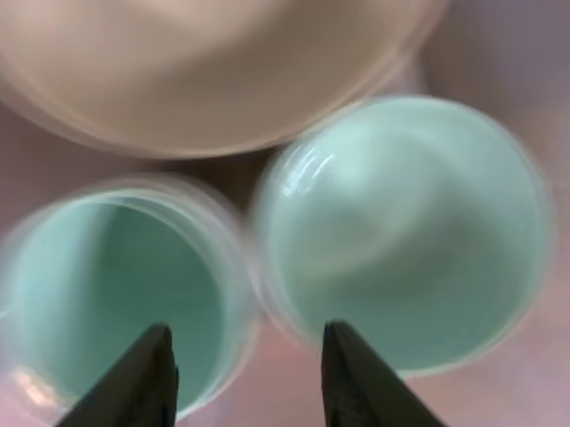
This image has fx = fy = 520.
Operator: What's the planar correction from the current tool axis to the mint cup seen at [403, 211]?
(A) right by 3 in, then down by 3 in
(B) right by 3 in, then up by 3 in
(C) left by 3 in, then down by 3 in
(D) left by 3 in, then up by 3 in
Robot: A
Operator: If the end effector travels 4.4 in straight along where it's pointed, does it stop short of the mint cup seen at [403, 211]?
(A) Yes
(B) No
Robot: A
